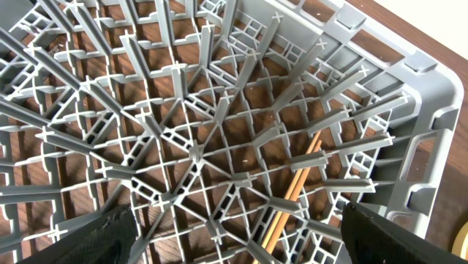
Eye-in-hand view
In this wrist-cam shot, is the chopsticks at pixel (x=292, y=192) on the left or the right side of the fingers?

right

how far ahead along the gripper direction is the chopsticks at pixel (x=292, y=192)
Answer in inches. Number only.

5.8

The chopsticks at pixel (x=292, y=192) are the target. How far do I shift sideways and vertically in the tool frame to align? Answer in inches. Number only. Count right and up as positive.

2.6, -4.4

